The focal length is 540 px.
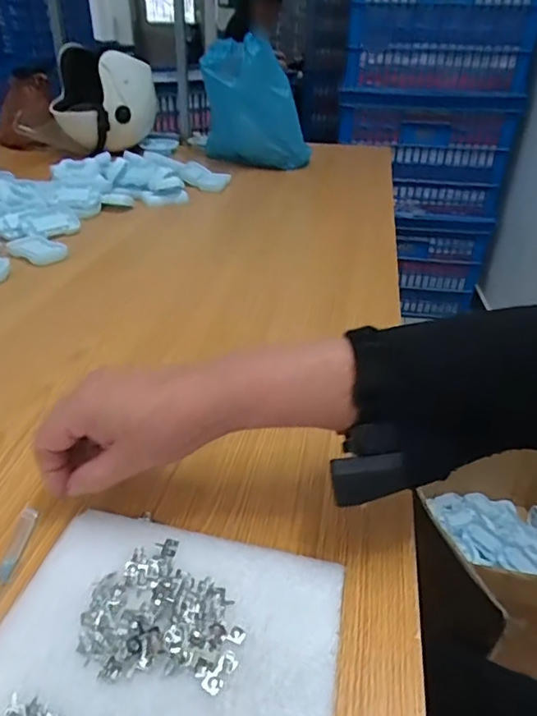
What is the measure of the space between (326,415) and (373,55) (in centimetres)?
152.2

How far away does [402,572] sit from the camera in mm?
351

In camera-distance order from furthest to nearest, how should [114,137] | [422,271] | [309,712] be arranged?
[422,271], [114,137], [309,712]

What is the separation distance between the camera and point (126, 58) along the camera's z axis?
1221 millimetres

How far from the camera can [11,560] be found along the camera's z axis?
1.141 ft

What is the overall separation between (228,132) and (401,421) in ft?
3.522

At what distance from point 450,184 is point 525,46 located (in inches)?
18.55

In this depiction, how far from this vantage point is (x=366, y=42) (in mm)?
1517

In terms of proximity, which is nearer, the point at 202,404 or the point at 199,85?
the point at 202,404

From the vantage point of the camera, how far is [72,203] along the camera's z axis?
0.936 meters

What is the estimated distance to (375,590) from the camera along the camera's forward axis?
1.110 feet

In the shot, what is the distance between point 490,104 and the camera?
1539 millimetres

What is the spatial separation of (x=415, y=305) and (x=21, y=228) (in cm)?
166.7

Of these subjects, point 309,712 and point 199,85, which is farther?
point 199,85

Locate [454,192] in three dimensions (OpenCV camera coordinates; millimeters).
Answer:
(632, -562, 1830)

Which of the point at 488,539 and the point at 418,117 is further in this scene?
the point at 418,117

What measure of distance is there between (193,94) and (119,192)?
72.4 centimetres

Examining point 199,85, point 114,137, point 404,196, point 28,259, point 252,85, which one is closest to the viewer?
point 28,259

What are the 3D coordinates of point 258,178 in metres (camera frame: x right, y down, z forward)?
(-0.022, -0.379, 1.137)

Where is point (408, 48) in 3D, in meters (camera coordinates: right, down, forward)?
(0.386, -0.856, 1.486)

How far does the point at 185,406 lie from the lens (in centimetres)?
32.9

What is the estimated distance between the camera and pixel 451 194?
1.835 m

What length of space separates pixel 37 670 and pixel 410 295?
202.0cm
